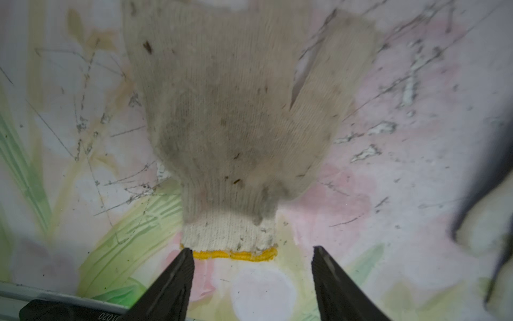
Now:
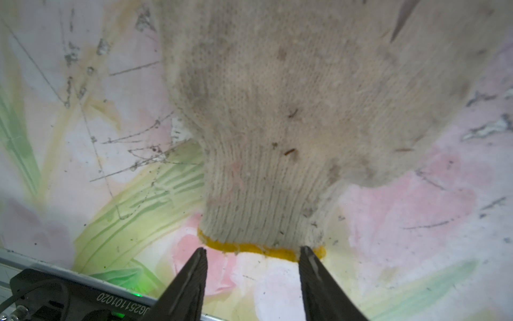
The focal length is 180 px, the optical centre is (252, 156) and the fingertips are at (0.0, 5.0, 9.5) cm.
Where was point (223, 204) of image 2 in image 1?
[196, 222]
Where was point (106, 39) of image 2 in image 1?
[107, 113]
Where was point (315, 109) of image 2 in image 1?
[250, 152]
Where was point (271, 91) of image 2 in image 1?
[220, 144]
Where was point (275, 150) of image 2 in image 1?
[227, 181]
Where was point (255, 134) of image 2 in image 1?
[213, 172]
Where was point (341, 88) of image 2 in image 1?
[264, 139]
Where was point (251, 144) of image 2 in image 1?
[211, 178]
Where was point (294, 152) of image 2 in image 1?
[240, 181]
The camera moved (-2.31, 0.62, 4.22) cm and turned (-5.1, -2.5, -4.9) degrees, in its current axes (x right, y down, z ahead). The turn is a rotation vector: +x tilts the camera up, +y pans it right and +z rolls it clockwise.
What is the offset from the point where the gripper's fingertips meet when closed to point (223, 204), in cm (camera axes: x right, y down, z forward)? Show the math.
Match in image 1: (196, 222)
Lens distortion: small
Without the rotation = (196, 222) rotated by (5.1, 2.5, 4.9) degrees = (201, 199)
Disparity in x = 201 - 223 = -22 px
Pixels from centre = 201 - 252 = -51 px
Depth = (focal length · move right - pixels from centre · move ahead) / disparity = (180 · (-2.31) - (-51) · 4.22) / (-22) = (-415.8 - (-215.22)) / (-22) = -200.58 / (-22) = 9.1 cm
Right of the camera = (x - centre x) · depth / focal length = (223 - 252) · 9.1 / 180 = -1.5 cm
Down from the camera = (y - centre y) · depth / focal length = (204 - 156) · 9.1 / 180 = 2.4 cm
Offset = (right, down, depth) - fingertips = (-1.5, 2.4, 9.1) - (0.0, 5.0, 9.5) = (-1.5, -2.6, -0.4) cm
Would the fingertips close on that exact spot? no
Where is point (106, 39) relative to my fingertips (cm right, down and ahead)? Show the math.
Match in image 1: (107, 113)
Lens distortion: small
Without the rotation = (107, 113) rotated by (5.1, 2.5, 4.9) degrees = (120, 85)
Disparity in y = 85 - 39 = 46 px
Pixels from centre = 85 - 156 = -71 px
Depth = (focal length · move down - pixels from centre · move ahead) / disparity = (180 · 0.62 - (-71) · 4.22) / 46 = (111.6 - (-299.62)) / 46 = 411.22 / 46 = 8.9 cm
Right of the camera ≈ -7.3 cm
Down from the camera ≈ -5.4 cm
Offset = (right, down, depth) - fingertips = (-7.3, -5.4, 8.9) - (0.0, 5.0, 9.5) = (-7.3, -10.4, -0.6) cm
Would the fingertips close on that exact spot? no
